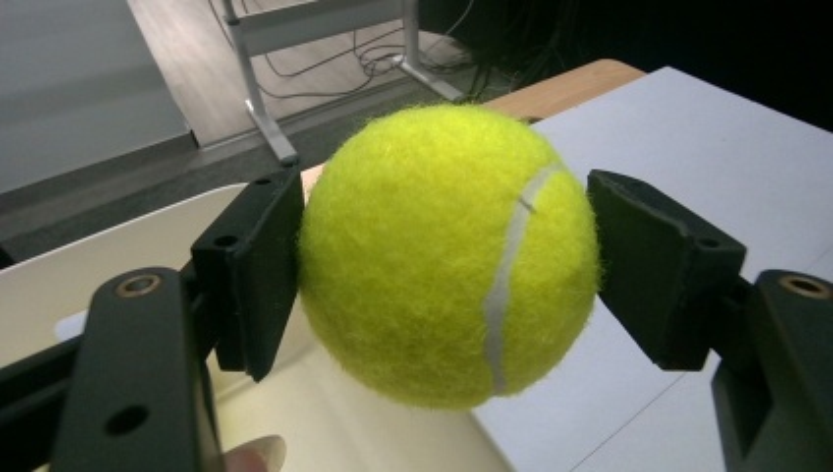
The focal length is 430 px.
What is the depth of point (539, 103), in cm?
60.6
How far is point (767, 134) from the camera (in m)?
0.504
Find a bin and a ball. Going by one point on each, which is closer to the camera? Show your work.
Bin: at (101, 266), depth ≈ 20.9 cm
Ball: at (433, 244), depth ≈ 8.2 cm
Compare the depths: 8.2 < 20.9
Closer to the camera: ball
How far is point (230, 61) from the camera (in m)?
2.237
